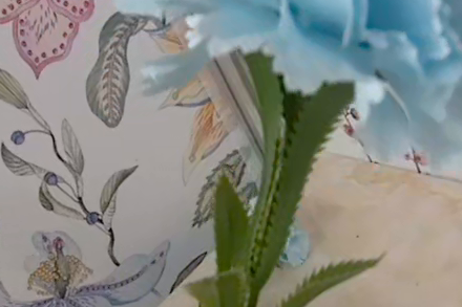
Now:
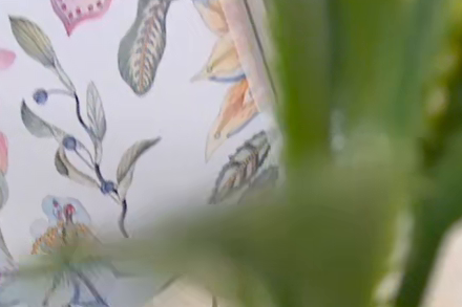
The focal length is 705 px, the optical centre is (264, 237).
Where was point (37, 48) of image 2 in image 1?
[9, 93]
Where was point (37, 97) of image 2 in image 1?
[15, 139]
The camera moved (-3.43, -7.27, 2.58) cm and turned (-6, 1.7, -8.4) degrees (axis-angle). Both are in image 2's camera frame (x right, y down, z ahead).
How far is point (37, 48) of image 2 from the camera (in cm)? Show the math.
Same point in image 1: (9, 93)
Lens distortion: small, but non-square pixels can throw off triangulation
Depth ~ 57.1 cm
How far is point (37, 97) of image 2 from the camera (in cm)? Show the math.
Same point in image 1: (15, 139)
Lens distortion: small, but non-square pixels can throw off triangulation
Depth ~ 58.5 cm
